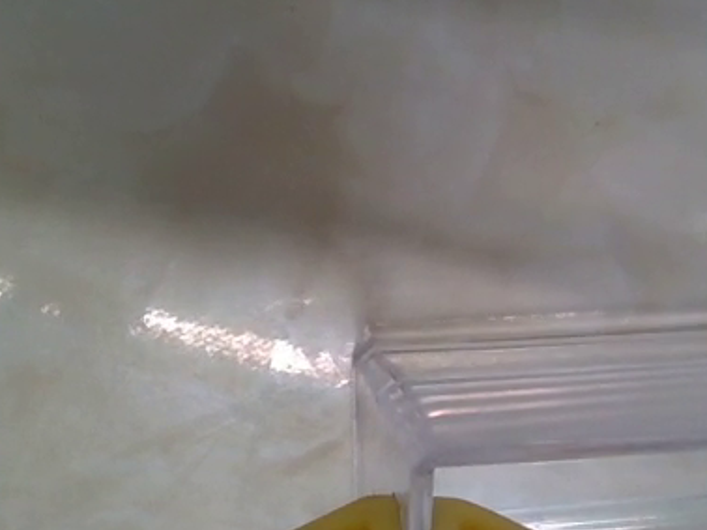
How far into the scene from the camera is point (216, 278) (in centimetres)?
13.2

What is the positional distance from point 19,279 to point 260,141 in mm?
48

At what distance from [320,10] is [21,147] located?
53 mm

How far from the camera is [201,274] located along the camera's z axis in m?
0.131

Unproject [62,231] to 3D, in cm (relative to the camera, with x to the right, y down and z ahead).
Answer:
(-4.8, -0.6, 12.7)

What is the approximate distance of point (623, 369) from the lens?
0.143 meters

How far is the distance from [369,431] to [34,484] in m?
0.064

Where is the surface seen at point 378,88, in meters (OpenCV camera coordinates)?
(0.004, -0.029, 0.122)

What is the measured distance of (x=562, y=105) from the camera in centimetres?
12.6

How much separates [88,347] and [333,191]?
5.2 cm

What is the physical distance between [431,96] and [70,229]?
0.065 m

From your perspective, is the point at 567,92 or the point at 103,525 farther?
the point at 103,525

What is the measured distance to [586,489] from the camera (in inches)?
6.14

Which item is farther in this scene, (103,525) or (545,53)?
(103,525)

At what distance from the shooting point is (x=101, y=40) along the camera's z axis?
0.384ft

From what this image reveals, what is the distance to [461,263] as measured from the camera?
13.4 centimetres

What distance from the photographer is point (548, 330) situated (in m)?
0.141

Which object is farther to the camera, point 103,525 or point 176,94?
point 103,525

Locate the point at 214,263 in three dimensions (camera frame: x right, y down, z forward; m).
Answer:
(-0.024, 0.000, 0.131)

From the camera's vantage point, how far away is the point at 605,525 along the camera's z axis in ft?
0.525

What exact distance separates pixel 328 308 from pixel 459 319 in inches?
0.97
